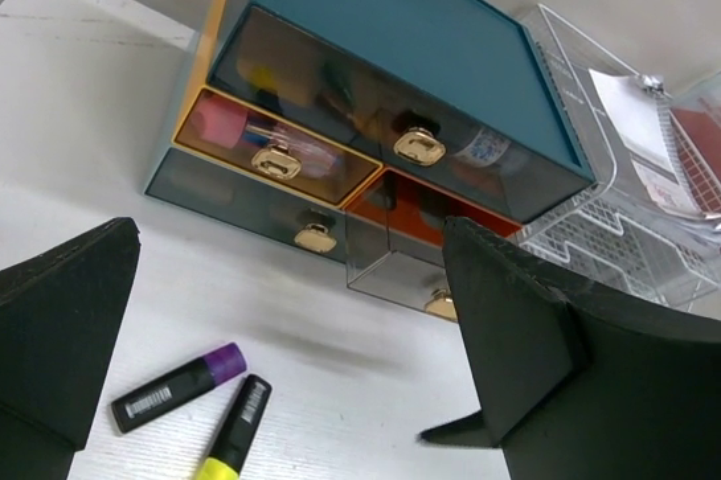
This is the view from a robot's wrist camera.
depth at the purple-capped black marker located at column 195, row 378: 15.4 inches.
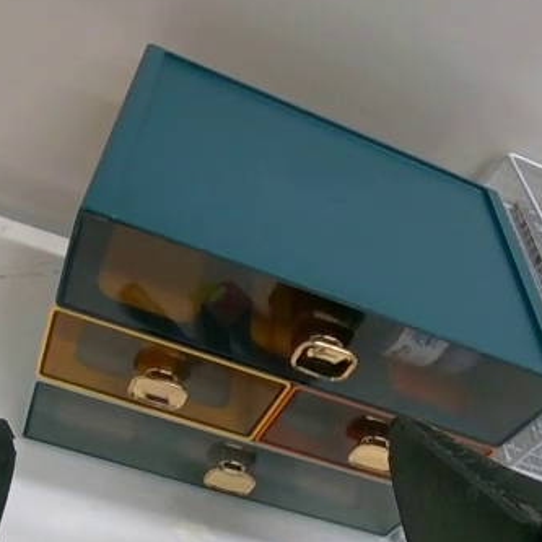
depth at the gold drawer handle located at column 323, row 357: 15.2 inches.
